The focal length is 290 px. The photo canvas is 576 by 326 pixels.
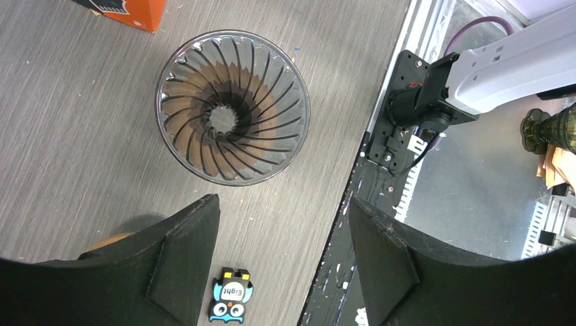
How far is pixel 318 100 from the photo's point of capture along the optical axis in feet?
1.477

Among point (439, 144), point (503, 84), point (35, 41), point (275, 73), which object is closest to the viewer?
point (275, 73)

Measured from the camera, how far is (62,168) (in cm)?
33.8

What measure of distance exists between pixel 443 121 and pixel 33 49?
48.8cm

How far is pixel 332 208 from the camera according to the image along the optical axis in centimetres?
46.5

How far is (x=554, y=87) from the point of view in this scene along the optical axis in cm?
26.4

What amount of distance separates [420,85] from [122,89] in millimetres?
456

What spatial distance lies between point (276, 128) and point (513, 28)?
641 mm

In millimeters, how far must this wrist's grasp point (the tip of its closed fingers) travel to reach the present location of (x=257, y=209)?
280

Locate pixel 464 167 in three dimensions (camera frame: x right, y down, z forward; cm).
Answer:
(34.0, 0.5, 56.0)

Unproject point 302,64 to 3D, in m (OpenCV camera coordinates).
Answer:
(0.022, -0.150, 0.439)

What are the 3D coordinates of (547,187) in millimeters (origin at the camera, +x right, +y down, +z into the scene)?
(579, 50, 647)

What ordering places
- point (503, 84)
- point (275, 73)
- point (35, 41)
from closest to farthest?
point (275, 73), point (503, 84), point (35, 41)

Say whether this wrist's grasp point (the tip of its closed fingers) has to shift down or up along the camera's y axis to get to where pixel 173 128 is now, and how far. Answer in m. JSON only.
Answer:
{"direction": "up", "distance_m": 0.044}

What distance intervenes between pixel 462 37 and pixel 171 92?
56.7 centimetres

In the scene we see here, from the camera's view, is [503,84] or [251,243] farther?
[251,243]

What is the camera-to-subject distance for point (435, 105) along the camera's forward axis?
1.192 ft

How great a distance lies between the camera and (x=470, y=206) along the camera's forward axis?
569mm

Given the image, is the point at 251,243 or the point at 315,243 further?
the point at 315,243

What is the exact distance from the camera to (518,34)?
0.274m

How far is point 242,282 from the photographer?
39.9 cm

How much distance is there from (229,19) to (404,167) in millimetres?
360

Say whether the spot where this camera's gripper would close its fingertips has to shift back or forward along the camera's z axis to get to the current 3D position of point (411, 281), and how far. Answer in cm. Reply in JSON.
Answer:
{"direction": "back", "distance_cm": 7.6}

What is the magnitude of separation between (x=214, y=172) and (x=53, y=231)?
0.264m

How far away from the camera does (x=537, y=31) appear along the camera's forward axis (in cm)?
25.5

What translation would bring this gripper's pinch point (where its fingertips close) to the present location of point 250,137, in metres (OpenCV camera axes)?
(-0.031, -0.042, 0.109)

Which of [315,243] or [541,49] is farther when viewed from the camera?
[315,243]
